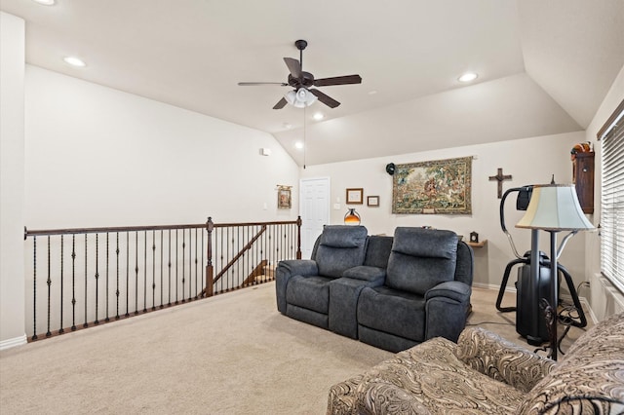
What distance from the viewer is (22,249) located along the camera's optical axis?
2725 mm

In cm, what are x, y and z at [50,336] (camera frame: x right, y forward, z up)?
(-249, 286, -123)

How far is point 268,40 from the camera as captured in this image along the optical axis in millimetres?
2953

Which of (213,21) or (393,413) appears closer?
(393,413)

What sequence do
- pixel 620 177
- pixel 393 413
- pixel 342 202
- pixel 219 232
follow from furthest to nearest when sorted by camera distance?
1. pixel 342 202
2. pixel 219 232
3. pixel 620 177
4. pixel 393 413

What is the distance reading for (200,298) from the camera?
13.8 feet

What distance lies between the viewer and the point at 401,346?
8.21ft

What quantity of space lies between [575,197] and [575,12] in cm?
131

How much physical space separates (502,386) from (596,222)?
114 inches

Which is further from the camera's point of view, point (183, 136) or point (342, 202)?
point (342, 202)

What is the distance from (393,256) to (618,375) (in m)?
2.47

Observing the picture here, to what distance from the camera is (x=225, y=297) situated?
4246 millimetres

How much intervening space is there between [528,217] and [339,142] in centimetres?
460

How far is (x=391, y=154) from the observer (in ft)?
19.5

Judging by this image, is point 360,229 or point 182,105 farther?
point 182,105

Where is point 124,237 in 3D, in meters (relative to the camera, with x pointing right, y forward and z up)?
(-2.65, 4.24, -0.42)

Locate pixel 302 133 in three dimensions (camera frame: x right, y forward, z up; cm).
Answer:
(-19, 632, 155)

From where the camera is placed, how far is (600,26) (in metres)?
2.00

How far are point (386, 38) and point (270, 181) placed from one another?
4.18 m

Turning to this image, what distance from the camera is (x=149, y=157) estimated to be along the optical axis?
4594mm

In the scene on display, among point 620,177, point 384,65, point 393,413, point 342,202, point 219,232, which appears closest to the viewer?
point 393,413

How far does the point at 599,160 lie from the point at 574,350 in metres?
3.13

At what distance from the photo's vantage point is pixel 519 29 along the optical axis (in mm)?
2693
